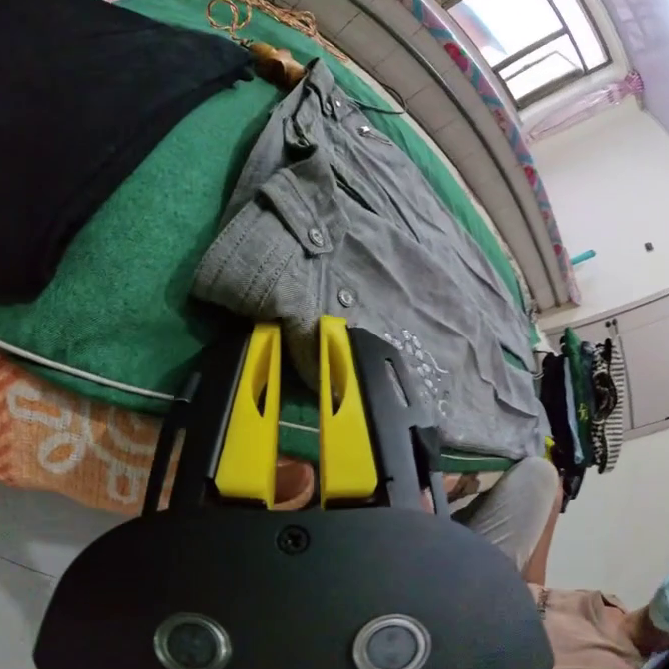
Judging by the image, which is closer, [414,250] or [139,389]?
[139,389]

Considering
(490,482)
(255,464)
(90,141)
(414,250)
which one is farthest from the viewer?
(490,482)

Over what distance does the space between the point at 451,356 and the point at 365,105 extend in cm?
46.5

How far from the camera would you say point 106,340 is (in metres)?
0.104

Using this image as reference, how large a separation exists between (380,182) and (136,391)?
1.128 feet

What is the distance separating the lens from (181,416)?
0.239 feet

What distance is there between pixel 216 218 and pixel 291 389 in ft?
0.397

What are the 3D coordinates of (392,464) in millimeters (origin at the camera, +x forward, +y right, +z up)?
(69, 16, -34)

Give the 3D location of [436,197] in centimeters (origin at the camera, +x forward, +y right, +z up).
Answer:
(49.8, 20.6, 26.3)

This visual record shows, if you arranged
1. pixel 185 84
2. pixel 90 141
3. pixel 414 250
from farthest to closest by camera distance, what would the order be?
pixel 414 250 > pixel 185 84 > pixel 90 141

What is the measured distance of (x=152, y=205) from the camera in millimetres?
133

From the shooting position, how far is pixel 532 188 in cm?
124.1

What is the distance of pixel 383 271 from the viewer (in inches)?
10.16

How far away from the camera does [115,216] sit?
0.379 feet

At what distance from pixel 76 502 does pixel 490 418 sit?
517 millimetres

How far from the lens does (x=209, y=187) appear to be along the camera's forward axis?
0.544 ft

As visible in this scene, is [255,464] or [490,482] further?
[490,482]

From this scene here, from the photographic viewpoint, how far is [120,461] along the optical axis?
0.353 feet

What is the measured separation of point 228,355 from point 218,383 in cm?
1.4

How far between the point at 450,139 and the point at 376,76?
467 millimetres

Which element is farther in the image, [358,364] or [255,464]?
[358,364]

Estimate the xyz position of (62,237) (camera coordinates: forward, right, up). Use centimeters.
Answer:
(8.6, -12.4, 4.5)

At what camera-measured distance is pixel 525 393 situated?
0.554 m
